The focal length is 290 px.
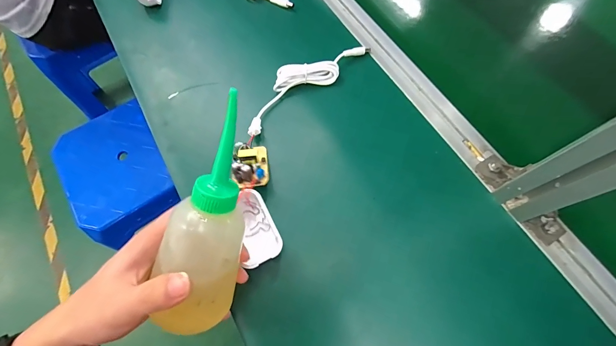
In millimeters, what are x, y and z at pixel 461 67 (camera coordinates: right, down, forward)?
(253, -174, 486)

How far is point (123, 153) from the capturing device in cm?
71.5

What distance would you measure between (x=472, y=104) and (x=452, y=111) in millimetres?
156

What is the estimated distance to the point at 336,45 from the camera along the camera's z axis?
0.41 meters

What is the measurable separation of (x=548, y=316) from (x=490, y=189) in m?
0.13

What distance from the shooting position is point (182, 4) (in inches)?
17.89

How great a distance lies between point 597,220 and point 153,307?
804mm

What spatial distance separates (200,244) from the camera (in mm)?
204

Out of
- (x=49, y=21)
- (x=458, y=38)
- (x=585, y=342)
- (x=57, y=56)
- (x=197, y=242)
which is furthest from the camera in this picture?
(x=57, y=56)

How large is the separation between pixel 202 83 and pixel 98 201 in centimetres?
49.6

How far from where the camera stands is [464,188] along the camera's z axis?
0.33m

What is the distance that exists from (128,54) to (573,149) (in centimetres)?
50.5

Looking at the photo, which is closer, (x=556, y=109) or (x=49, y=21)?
(x=556, y=109)

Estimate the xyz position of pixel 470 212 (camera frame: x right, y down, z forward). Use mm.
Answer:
(180, 43, 325)

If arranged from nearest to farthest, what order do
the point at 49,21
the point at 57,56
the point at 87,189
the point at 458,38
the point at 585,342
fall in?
the point at 585,342 < the point at 458,38 < the point at 87,189 < the point at 49,21 < the point at 57,56

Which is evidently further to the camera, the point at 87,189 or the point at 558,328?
the point at 87,189

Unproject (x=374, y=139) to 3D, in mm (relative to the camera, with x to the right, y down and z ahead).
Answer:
(81, -41, 361)

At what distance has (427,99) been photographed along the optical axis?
14.70 inches

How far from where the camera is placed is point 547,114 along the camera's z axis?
415 millimetres

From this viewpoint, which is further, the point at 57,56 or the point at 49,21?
the point at 57,56

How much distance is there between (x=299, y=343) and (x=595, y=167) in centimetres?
29.0

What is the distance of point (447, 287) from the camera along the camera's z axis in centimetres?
31.8

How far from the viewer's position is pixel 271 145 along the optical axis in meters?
0.35
